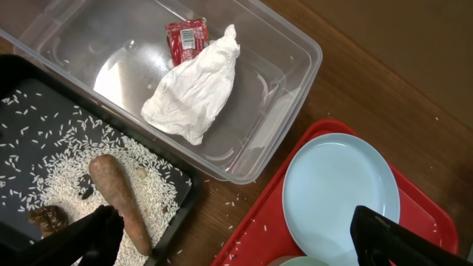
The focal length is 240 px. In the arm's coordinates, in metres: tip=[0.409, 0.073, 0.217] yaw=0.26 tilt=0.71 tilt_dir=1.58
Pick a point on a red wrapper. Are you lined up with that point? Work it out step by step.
Red wrapper: at (187, 41)
Spot straight below the gripper: (198, 197)
Offset right in the picture ≈ -0.026 m
Offset up in the picture ≈ 0.201 m
Picture right, in the arm's axes = (cos(yaw), sin(yaw)) = (cos(0.26), sin(0.26)) = (0.966, 0.257)
Picture up, in the arm's axes = (-sin(yaw), cos(yaw)) = (-0.257, 0.966)
Move = offset right · picture right + offset up · picture up = -0.026 · (0.966, 0.257) + 0.201 · (-0.257, 0.966) = (-0.077, 0.187) m
Target = tip + move = (0.409, 0.073) + (-0.077, 0.187) = (0.332, 0.260) m
Length of the move = √((-0.077)² + 0.187²) = 0.202 m
Lined up (within 0.02 m)? 0.202 ≥ 0.02, so no
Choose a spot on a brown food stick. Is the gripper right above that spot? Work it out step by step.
Brown food stick: at (118, 199)
Spot straight below the gripper: (198, 197)
Offset right in the picture ≈ -0.090 m
Offset up in the picture ≈ -0.002 m
Picture right, in the arm's axes = (cos(yaw), sin(yaw)) = (cos(0.26), sin(0.26)) = (0.966, 0.257)
Picture up, in the arm's axes = (-sin(yaw), cos(yaw)) = (-0.257, 0.966)
Move = offset right · picture right + offset up · picture up = -0.090 · (0.966, 0.257) + (-0.002) · (-0.257, 0.966) = (-0.086, -0.025) m
Target = tip + move = (0.409, 0.073) + (-0.086, -0.025) = (0.323, 0.048) m
Length of the move = √((-0.086)² + (-0.025)²) = 0.090 m
Lined up (within 0.02 m)? 0.090 ≥ 0.02, so no
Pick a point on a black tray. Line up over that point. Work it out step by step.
Black tray: at (15, 74)
Spot straight below the gripper: (198, 197)
Offset right in the picture ≈ -0.226 m
Offset up in the picture ≈ 0.142 m
Picture right, in the arm's axes = (cos(yaw), sin(yaw)) = (cos(0.26), sin(0.26)) = (0.966, 0.257)
Picture up, in the arm's axes = (-sin(yaw), cos(yaw)) = (-0.257, 0.966)
Move = offset right · picture right + offset up · picture up = -0.226 · (0.966, 0.257) + 0.142 · (-0.257, 0.966) = (-0.255, 0.079) m
Target = tip + move = (0.409, 0.073) + (-0.255, 0.079) = (0.154, 0.152) m
Length of the move = √((-0.255)² + 0.079²) = 0.267 m
Lined up before moving (within 0.02 m)? 0.267 ≥ 0.02, so no
